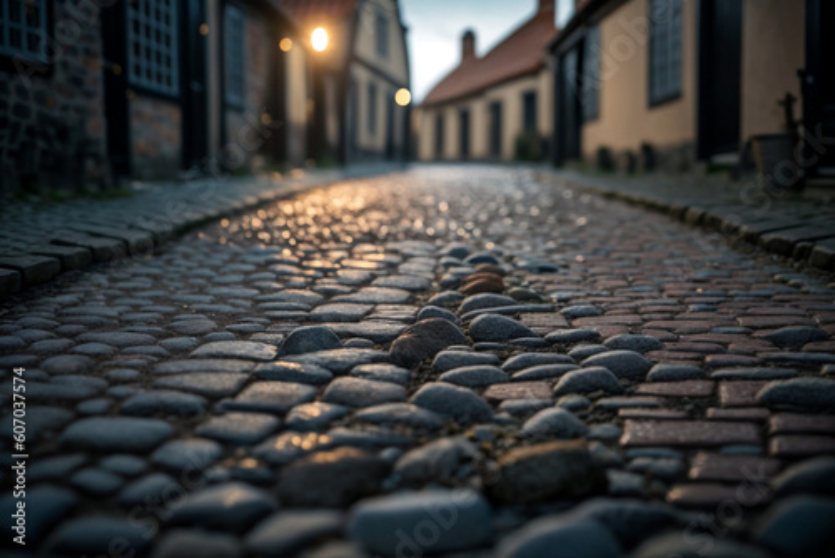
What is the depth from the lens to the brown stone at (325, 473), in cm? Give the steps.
Opposite edges: (276, 492), (389, 467)
Actual size parallel to the image plane ~ 21.1 cm
Size in pixels = sqrt((389 - 276)**2 + (492 - 467)**2) = 116 px
Focal length ~ 720 px
Distance = focal length * actual size / size in pixels = 720 * 21.1 / 116 = 131.0 cm
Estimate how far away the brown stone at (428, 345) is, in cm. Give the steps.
Opposite edges: (390, 357), (459, 327)
Actual size parallel to the image plane ~ 24.0 cm
Size in pixels = sqrt((459 - 390)**2 + (357 - 327)**2) = 75 px
Distance = focal length * actual size / size in pixels = 720 * 24.0 / 75 = 230.4 cm
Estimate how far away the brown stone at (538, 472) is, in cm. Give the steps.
Opposite edges: (484, 485), (603, 469)
Actual size parallel to the image plane ~ 21.8 cm
Size in pixels = sqrt((603 - 484)**2 + (485 - 469)**2) = 120 px
Distance = focal length * actual size / size in pixels = 720 * 21.8 / 120 = 130.8 cm
